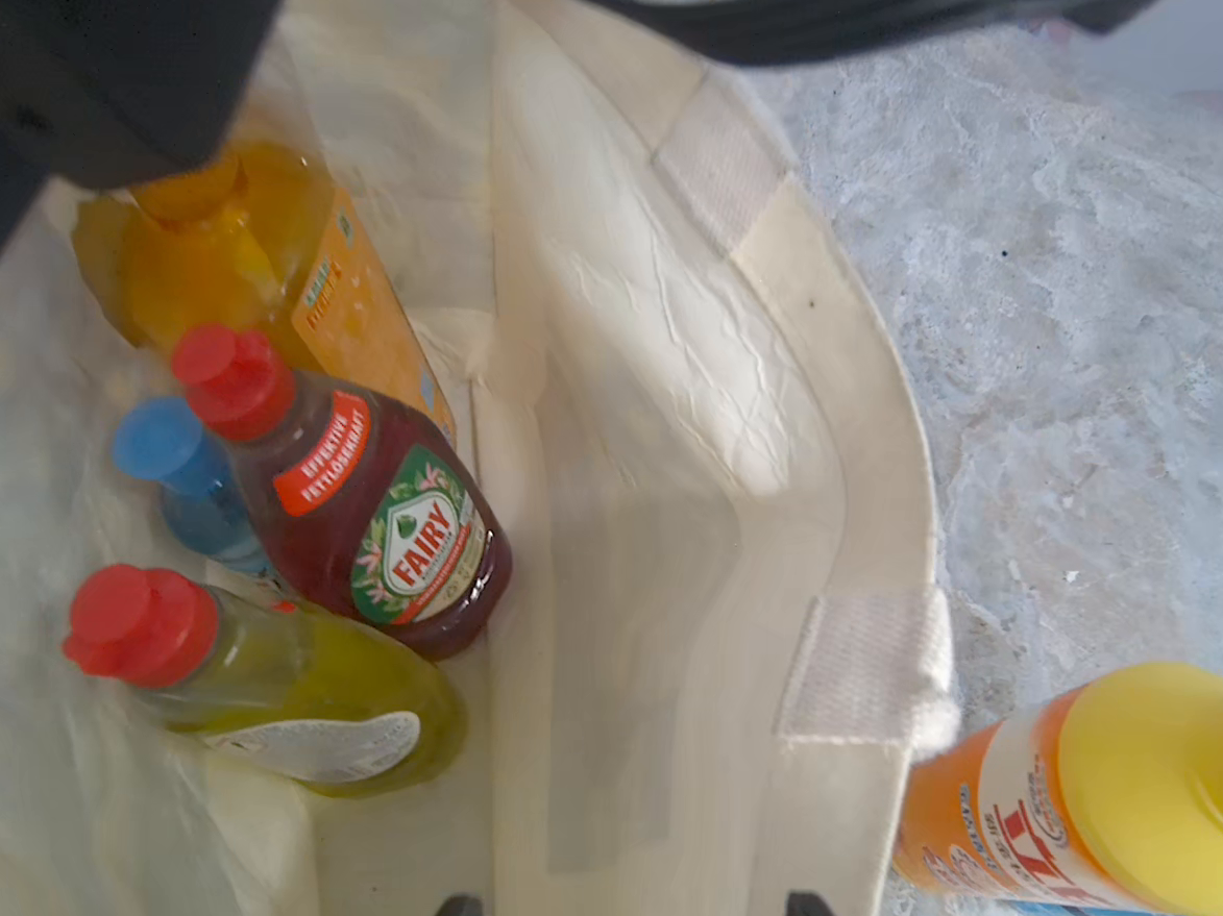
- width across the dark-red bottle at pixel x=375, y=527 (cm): 8
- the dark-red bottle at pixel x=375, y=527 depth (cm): 27
